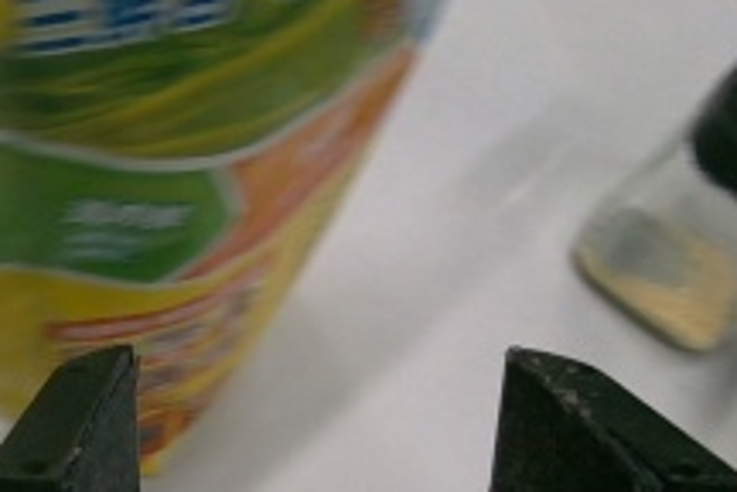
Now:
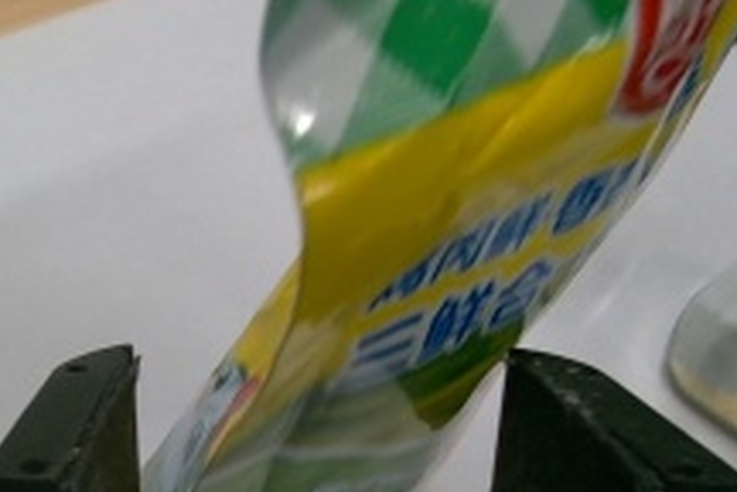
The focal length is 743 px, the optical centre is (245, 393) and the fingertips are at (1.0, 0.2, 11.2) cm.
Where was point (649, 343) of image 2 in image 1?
[561, 228]
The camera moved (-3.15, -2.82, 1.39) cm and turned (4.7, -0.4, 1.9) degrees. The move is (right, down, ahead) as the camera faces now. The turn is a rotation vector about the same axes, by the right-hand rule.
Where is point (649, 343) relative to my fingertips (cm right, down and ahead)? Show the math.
In image 1: (561, 228)
Lens distortion: small
Corrected for the turn = (561, 228) rotated by (-4.7, 0.4, -1.9) degrees = (558, 280)
Shift in x = 558 − 649 = -91 px
Pixels from centre = 558 − 245 = 313 px
Depth = (focal length × move right − pixels from centre × move ahead) / shift = (743 × (-3.15) − 313 × 1.39) / (-91) = (-2340.45 − 435.07) / (-91) = -2775.52 / (-91) = 30.5 cm
Right of the camera = (x − centre x) × depth / focal length = (649 − 245) × 30.5 / 743 = 16.6 cm
Down from the camera = (y − centre y) × depth / focal length = (343 − 393) × 30.5 / 743 = -2.1 cm
Offset = (right, down, depth) − fingertips = (16.6, -2.1, 30.5) − (1.0, 0.2, 11.2) = (15.6, -2.3, 19.3) cm
Is that point where the fingertips would close? no
